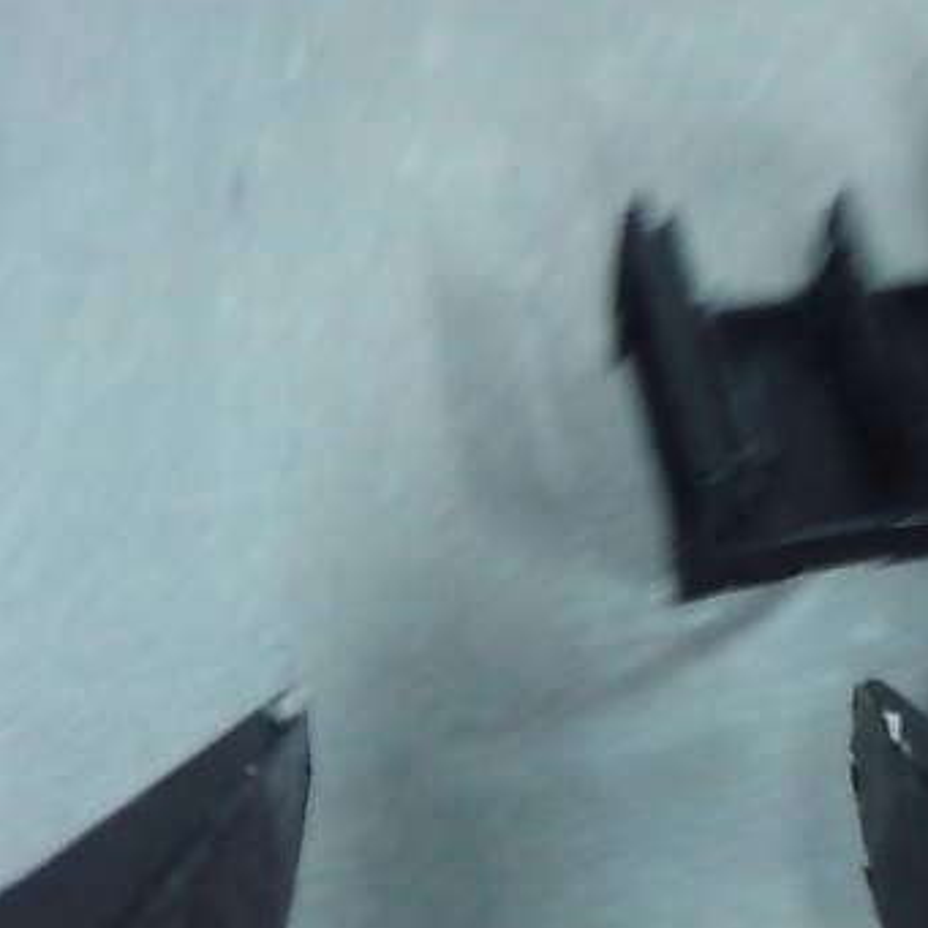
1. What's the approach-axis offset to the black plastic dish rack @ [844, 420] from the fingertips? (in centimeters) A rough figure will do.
Still 33 cm.
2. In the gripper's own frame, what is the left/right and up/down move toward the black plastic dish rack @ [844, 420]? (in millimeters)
Move 96 mm to the right and 87 mm down.
